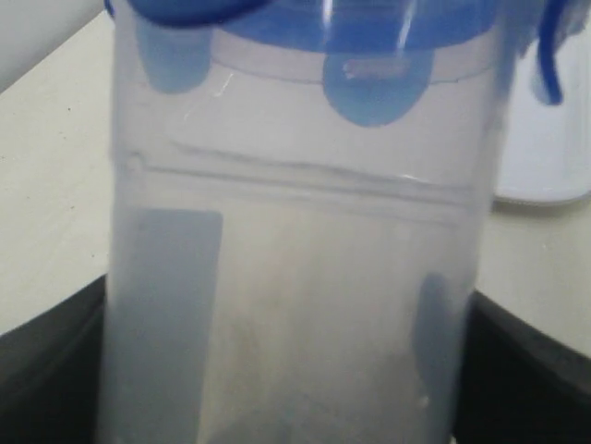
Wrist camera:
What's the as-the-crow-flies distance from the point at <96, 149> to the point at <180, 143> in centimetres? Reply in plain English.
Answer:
The 3D distance between the point at <96, 149> and the point at <180, 143> comes to 7.7 centimeters.
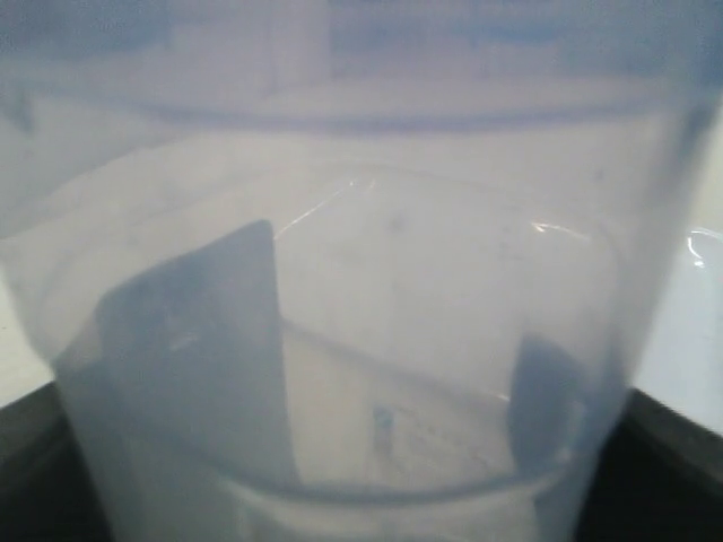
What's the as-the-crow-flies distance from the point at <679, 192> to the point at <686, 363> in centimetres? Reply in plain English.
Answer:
The 3D distance between the point at <679, 192> and the point at <686, 363> comes to 18.4 centimeters.
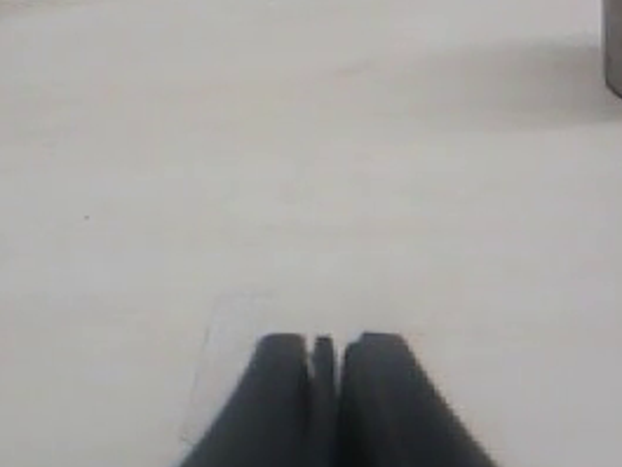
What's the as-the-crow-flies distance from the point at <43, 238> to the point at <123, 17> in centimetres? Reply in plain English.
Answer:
The 3D distance between the point at <43, 238> and the point at <123, 17> comes to 21.8 centimeters.
